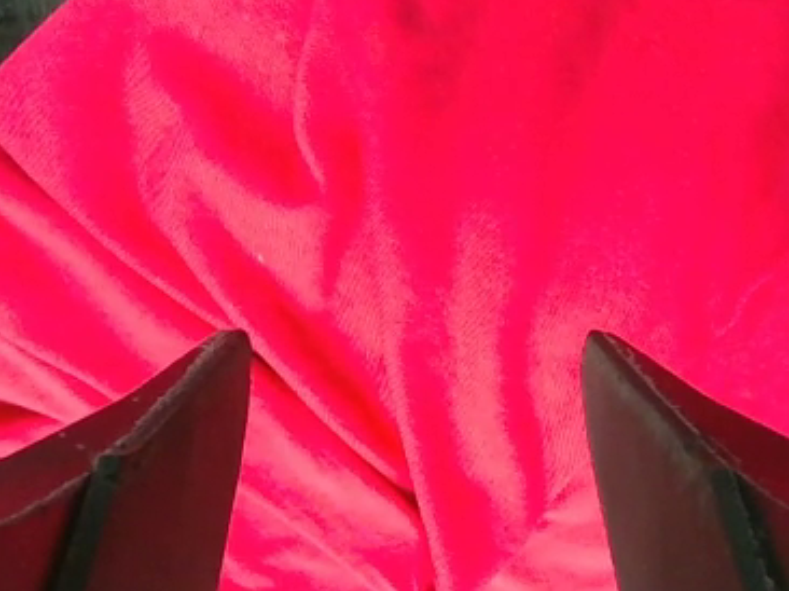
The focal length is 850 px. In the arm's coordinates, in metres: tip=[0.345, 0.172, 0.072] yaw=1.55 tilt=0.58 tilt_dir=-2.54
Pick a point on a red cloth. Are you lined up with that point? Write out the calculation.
Red cloth: pixel (589, 29)
Spot straight below the gripper: (497, 242)
Offset right in the image ≈ 0.018 m
Offset up in the image ≈ 0.049 m
Image right, in the arm's axes = (cos(yaw), sin(yaw)) = (cos(1.55), sin(1.55)) = (0.021, 1.000)
Image up, in the arm's axes = (-sin(yaw), cos(yaw)) = (-1.000, 0.021)
Move = offset right × image right + offset up × image up = 0.018 × (0.021, 1.000) + 0.049 × (-1.000, 0.021) = (-0.049, 0.019) m
Target = tip + move = (0.345, 0.172) + (-0.049, 0.019) = (0.296, 0.191) m
Distance to move = √((-0.049)² + 0.019²) = 0.053 m
Lined up (within 0.02 m)? 0.053 ≥ 0.02, so no
